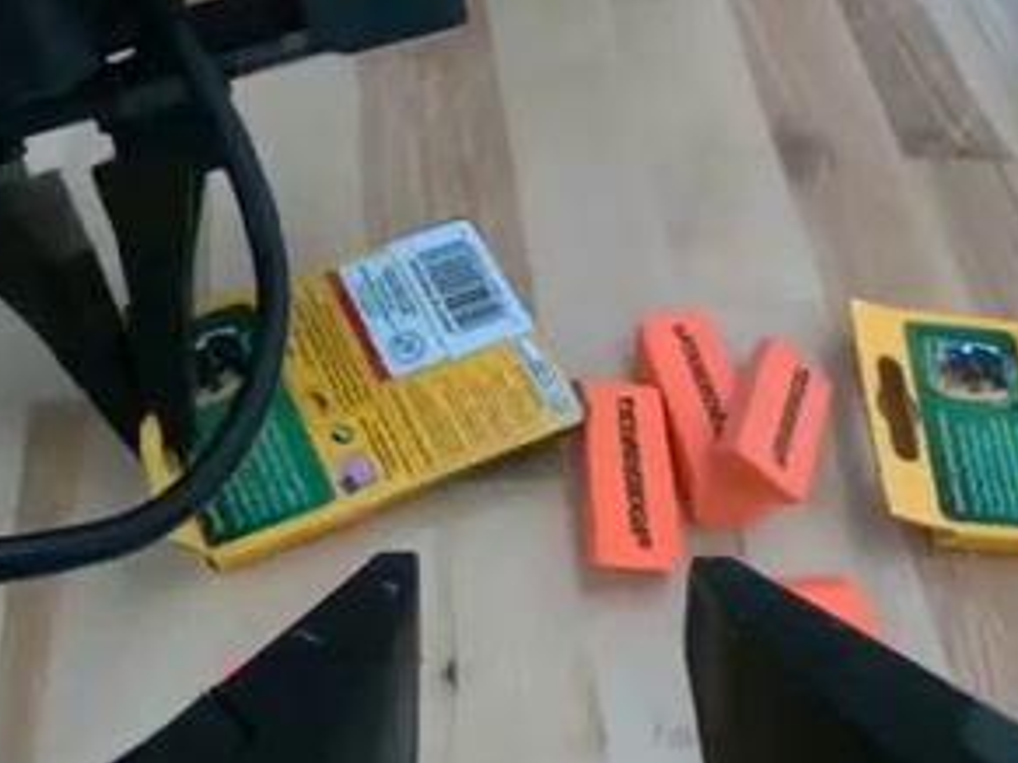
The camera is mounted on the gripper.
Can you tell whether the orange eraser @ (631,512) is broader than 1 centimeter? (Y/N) Y
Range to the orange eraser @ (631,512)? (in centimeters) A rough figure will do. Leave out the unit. 27
